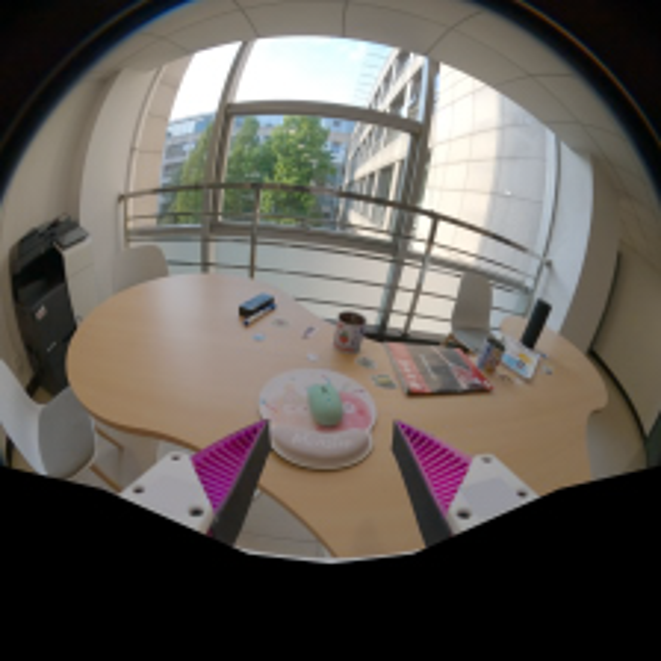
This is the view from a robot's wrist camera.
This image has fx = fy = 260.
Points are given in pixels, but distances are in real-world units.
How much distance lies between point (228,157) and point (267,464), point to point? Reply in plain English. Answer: They're about 2017 millimeters apart.
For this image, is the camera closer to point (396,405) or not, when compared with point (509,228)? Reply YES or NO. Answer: YES
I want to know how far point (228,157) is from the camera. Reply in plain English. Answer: Somewhere near 1512 millimeters.
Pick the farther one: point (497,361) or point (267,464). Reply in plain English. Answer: My answer is point (497,361).
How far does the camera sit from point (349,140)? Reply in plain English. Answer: I'd say 1472 millimeters.
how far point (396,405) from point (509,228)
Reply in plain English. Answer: Straight line: 2756 millimeters.
